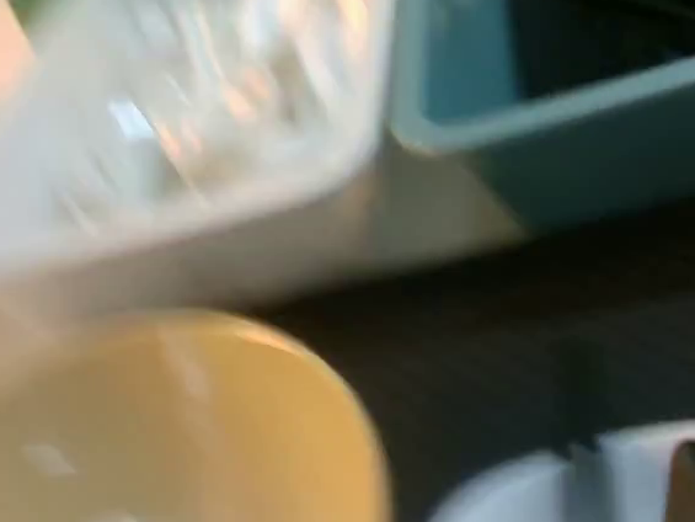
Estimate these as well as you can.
is the spot at column 241, row 195 nearer to camera compared to the spot at column 135, row 62
A. No
B. Yes
-> B.
Checking: how far is the spot at column 135, row 62 from the spot at column 673, row 108?
A. 11.3 inches
B. 19.2 inches
-> A.
Is the spot at column 492, row 15 in front of the spot at column 602, row 139, as seen from the camera?
A. No
B. Yes
-> A.
Calculate the distance from the spot at column 602, row 139 to the spot at column 171, row 385.
A. 7.2 inches
B. 1.2 inches
C. 2.2 inches
D. 4.0 inches
-> A.
Checking: how far is the spot at column 565, row 472 from my camera right now?
A. 14.4 inches
B. 23.5 inches
-> A.
Compute the depth of the spot at column 171, row 385 in camera coordinates.
A. 28.7 inches
B. 4.8 inches
C. 8.7 inches
D. 15.8 inches
-> D.
